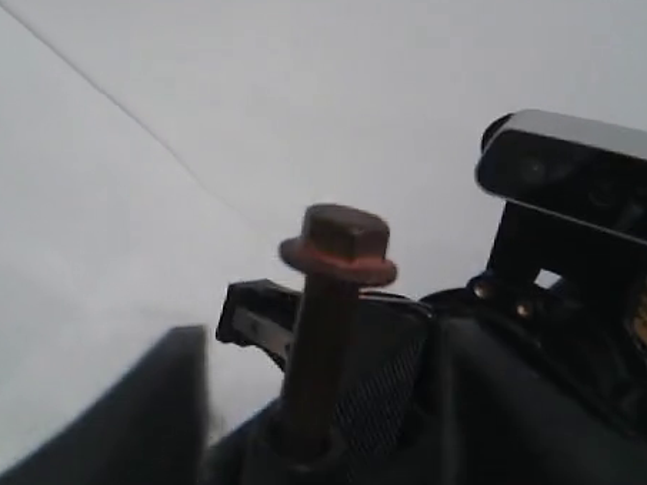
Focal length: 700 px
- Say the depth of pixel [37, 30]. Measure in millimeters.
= 688
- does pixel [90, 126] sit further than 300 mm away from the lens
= Yes.
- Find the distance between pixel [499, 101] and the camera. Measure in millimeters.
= 627
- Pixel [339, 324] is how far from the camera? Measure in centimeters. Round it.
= 13
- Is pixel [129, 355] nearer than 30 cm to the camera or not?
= No.
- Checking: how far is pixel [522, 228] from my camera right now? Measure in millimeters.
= 224
